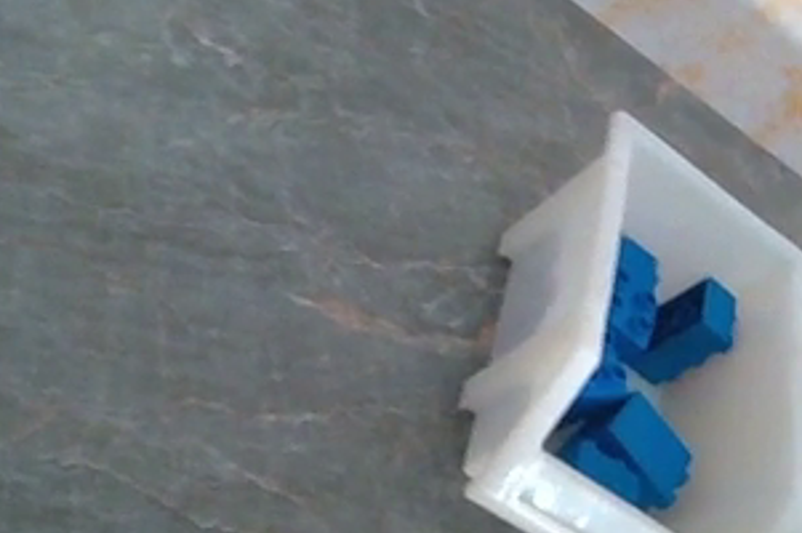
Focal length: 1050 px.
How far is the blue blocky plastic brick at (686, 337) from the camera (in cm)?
48.7
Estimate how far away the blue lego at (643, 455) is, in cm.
44.9
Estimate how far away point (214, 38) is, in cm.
44.8
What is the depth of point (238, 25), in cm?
46.1
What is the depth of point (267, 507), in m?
0.358
